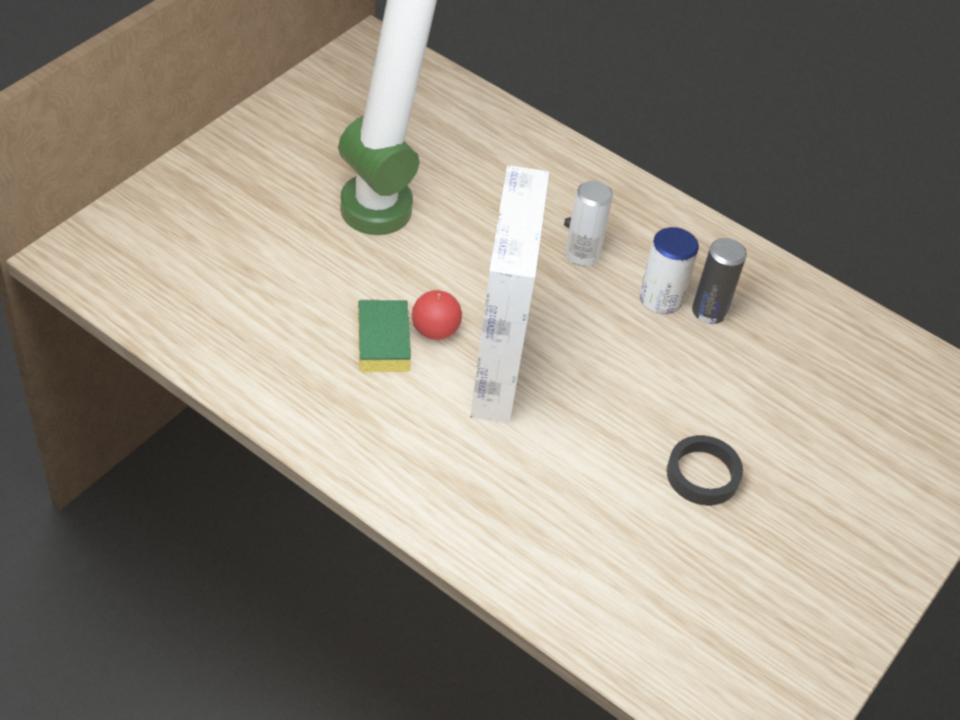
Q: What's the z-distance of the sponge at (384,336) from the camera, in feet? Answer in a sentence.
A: Along the camera's viewing axis, the sponge at (384,336) is 6.5 ft out.
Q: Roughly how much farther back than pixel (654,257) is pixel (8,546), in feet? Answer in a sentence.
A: From the camera, pixel (8,546) is more distant than pixel (654,257) by 1.5 ft.
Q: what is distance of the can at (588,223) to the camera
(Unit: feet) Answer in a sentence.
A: As far as I can tell, the can at (588,223) is 6.8 ft from the camera.
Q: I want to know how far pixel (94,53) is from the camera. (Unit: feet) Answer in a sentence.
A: Measured from the camera, pixel (94,53) is 6.5 ft away.
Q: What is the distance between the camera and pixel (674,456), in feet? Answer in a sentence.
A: The estimated depth of pixel (674,456) from the camera is 6.3 ft.
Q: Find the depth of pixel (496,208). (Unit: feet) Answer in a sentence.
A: The z-distance from the camera to pixel (496,208) is 7.3 ft.
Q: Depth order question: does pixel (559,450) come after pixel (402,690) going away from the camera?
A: nope
